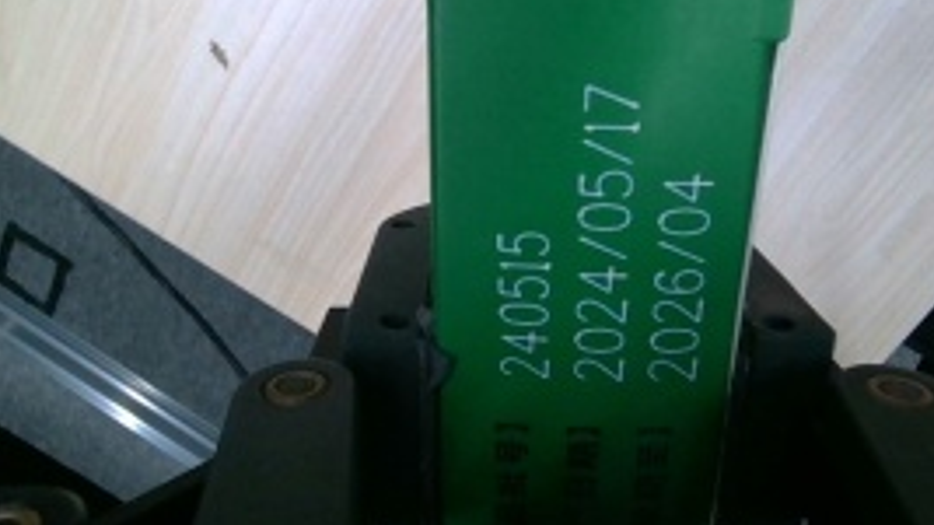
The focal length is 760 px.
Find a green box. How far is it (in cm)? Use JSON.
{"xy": [603, 47], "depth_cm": 6.7}
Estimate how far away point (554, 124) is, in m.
0.069
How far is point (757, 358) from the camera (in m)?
0.081
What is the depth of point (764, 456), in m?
0.083
